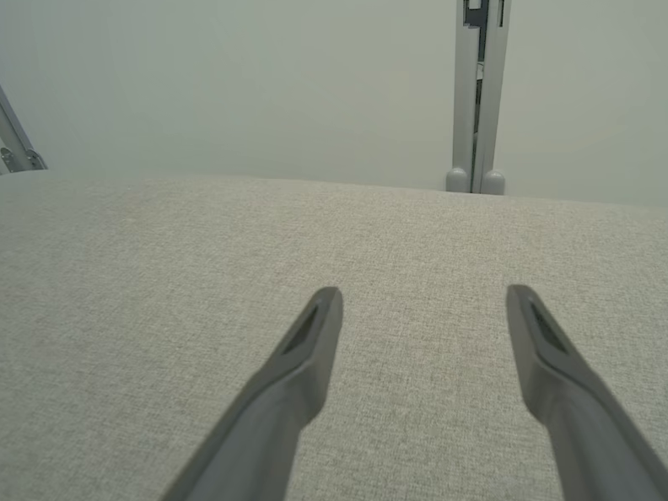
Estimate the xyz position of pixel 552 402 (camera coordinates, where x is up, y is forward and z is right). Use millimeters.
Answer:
(-30, 74, 42)

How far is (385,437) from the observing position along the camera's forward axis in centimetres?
19.2

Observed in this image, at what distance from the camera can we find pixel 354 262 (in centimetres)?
30.6

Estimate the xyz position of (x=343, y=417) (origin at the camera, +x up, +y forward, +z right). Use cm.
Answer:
(-8.2, 20.4, 0.5)

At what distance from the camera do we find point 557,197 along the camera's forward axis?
0.693 metres

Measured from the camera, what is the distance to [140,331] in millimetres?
278

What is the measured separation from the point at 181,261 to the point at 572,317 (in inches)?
10.95

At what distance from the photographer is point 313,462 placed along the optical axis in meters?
0.188

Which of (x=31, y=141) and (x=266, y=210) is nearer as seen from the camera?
(x=266, y=210)

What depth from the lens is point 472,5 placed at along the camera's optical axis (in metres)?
0.600

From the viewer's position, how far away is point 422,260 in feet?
0.983

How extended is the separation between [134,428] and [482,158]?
66.1 centimetres

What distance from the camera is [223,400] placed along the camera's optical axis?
225mm

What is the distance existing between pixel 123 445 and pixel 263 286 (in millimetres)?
120

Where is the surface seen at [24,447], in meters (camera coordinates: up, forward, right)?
(-0.097, 0.224, -0.151)

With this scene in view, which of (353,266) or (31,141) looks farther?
(31,141)

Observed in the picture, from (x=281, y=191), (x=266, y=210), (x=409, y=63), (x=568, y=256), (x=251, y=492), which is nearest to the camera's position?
(x=251, y=492)

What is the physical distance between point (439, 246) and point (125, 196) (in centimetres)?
32.7

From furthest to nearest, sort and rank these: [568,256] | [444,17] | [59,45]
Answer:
[59,45]
[444,17]
[568,256]

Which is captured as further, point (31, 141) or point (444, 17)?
point (31, 141)

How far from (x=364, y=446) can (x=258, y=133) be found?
74.6cm

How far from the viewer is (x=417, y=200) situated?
397mm

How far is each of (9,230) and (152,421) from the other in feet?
0.985
